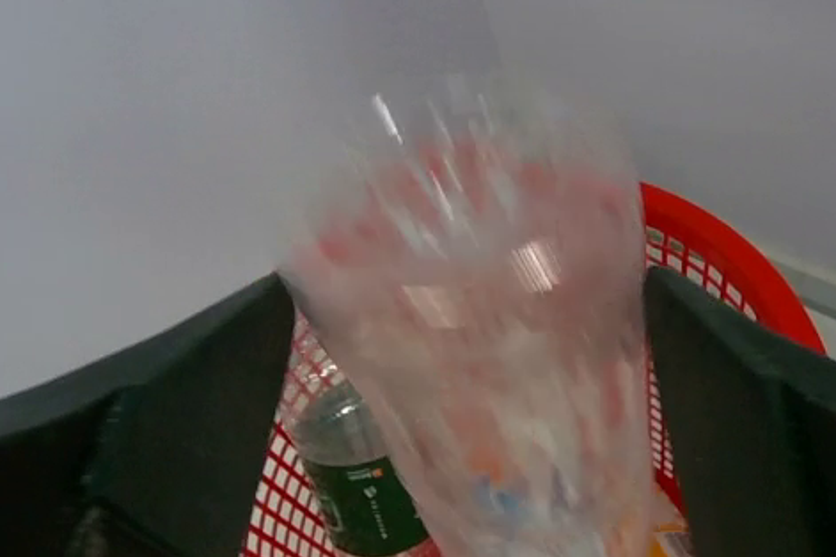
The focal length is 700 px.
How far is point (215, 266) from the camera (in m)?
0.505
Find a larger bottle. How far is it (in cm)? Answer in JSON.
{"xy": [503, 307], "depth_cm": 13.0}
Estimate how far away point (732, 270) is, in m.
0.269
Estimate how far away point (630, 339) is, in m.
0.148
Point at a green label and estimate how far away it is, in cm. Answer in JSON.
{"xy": [370, 511], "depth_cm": 28.7}
